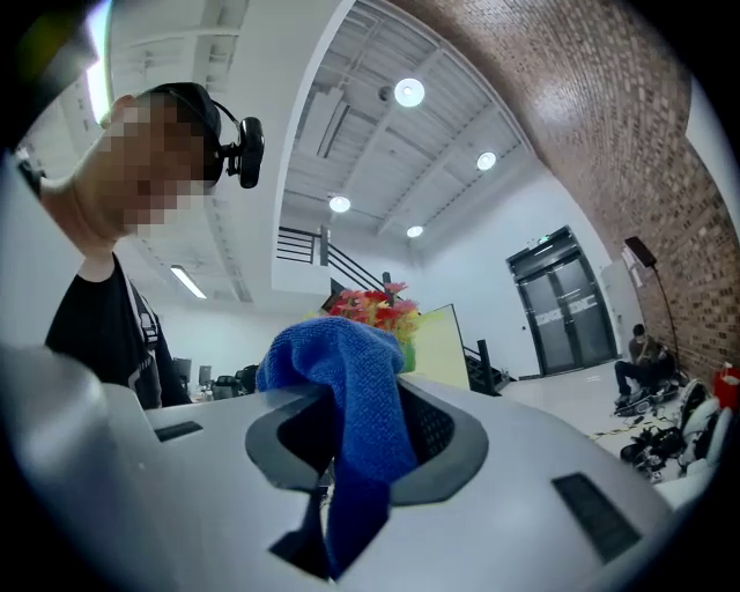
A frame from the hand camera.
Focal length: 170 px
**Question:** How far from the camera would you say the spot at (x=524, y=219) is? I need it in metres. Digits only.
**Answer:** 3.6

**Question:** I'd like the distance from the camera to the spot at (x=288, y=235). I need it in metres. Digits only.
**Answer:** 3.6

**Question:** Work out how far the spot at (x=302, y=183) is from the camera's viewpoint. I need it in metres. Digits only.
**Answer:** 4.3

